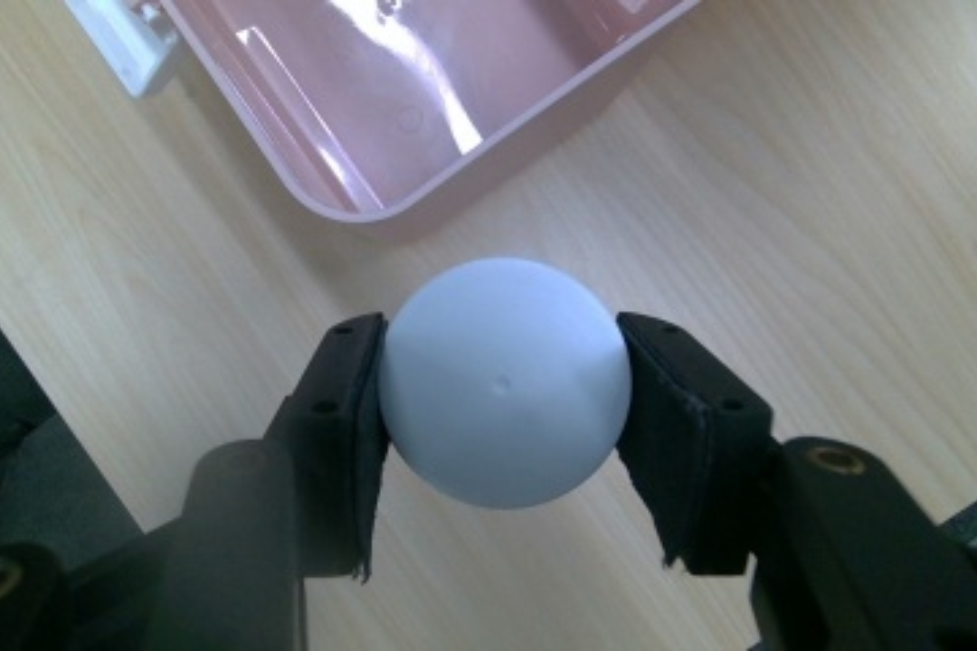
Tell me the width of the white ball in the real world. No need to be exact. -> 37 mm
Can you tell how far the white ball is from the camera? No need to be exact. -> 83 mm
